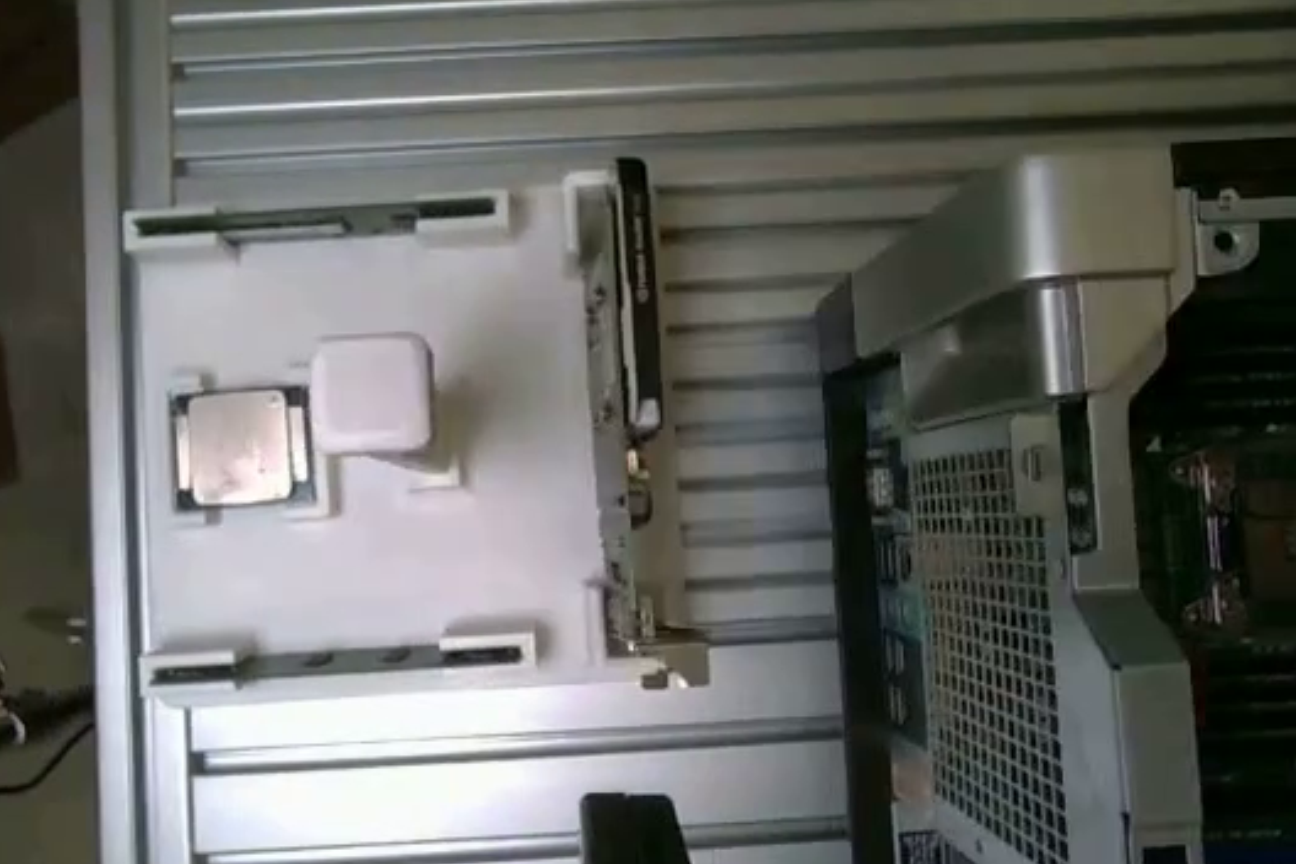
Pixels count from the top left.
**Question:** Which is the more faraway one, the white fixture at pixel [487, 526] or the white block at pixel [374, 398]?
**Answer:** the white fixture

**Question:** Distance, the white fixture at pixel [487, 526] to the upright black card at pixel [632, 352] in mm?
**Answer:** 104mm

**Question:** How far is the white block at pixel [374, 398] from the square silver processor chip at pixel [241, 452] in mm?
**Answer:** 149mm

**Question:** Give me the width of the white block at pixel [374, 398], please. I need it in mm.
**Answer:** 30mm

